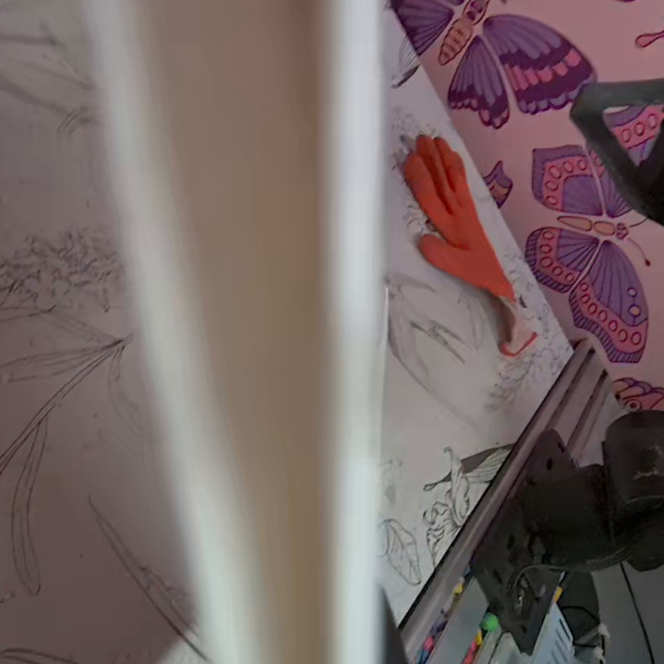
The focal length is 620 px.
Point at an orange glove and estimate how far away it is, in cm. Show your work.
Pixel: (459, 247)
Edges: (416, 143), (473, 285)
Apparent size = √((473 − 416)² + (285 − 143)²) = 153 px
True size ≈ 14.2 cm
Distance from the camera = focal length × true size / apparent size = 620 × 14.2 / 153 = 57.5 cm
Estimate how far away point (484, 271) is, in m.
0.594
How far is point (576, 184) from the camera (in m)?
0.719
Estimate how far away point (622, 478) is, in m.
0.423
